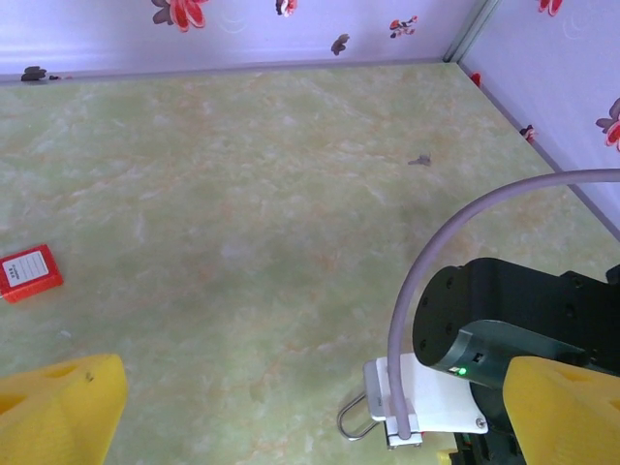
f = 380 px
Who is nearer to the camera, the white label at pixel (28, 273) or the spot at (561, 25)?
The white label at pixel (28, 273)
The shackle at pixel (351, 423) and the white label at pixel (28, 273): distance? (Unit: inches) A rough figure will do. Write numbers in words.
Thirteen inches
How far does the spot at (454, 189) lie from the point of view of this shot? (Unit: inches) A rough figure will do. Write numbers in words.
Twenty-four inches
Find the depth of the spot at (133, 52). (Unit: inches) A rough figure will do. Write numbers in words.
Twenty-one inches
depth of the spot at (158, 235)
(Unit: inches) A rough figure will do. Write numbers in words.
Seventeen inches
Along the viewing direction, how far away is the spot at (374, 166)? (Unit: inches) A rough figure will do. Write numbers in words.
Twenty-three inches
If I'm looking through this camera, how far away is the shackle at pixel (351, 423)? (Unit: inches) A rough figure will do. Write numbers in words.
Fourteen inches
